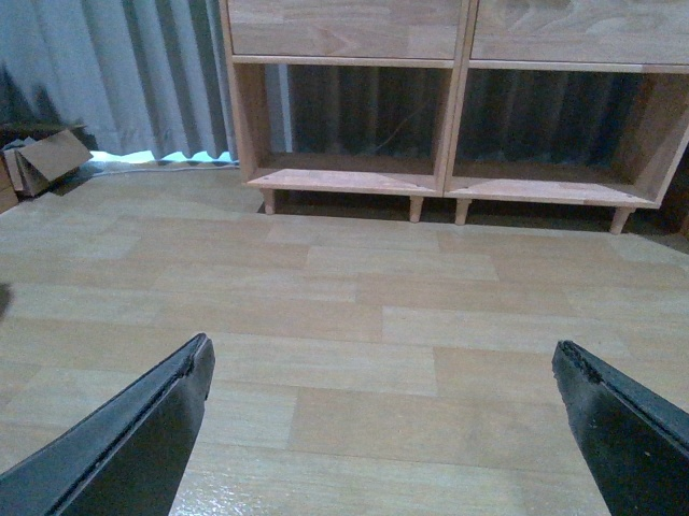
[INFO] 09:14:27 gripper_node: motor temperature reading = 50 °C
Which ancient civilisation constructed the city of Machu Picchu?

The Inca civilisation

Pick the farther one: the surface at (307, 461) or the shelf at (458, 118).

The shelf at (458, 118) sits farther back.

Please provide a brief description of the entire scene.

The photograph shows an indoor space with a pale wood-pattern floor and wooden shelving units on short legs along the far side. A blue-grey curtain hangs behind the units, and a cardboard box is partly visible at the left edge. Two dark gripper fingers extend into the foreground from the lower corners.

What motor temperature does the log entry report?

The log entry reports a motor temperature of 50 °C.

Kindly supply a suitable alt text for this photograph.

Two dark gripper fingers extend over a pale wood-pattern floor facing wooden shelving units.

i need the depth for the surface at (290, 177)
Give it in cm.

Roughly 134.6 cm.

Estimate, in the real 3D scene, the distance from the point at (141, 76) to the wood-pattern floor at (355, 290). Give it in cm.

About 121.1 cm.

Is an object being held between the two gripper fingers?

No, there is no object held between the gripper fingers.

From the camera's point of view, is the point at (141, 76) or the wood-pattern floor at (355, 290) farther away?

The point at (141, 76) is further.

